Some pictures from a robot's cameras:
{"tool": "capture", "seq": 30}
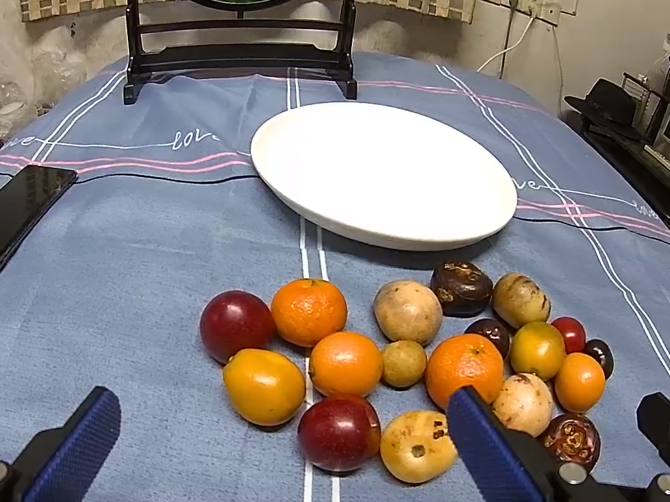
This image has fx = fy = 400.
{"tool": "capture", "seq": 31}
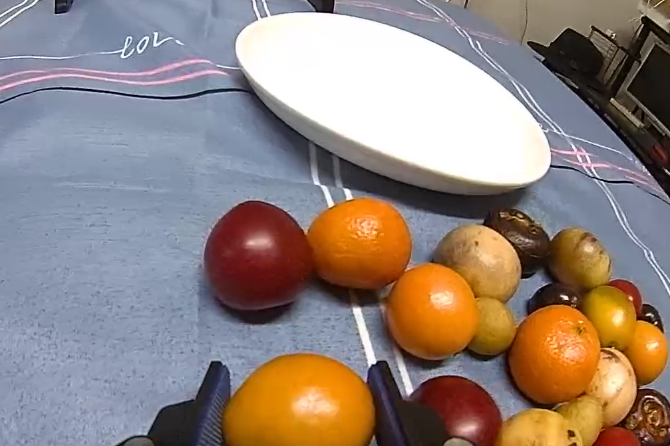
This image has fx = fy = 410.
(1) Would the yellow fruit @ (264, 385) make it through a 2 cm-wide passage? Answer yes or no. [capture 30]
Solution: No.
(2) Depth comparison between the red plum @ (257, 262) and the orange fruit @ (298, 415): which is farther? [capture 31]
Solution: I'd go with the red plum.
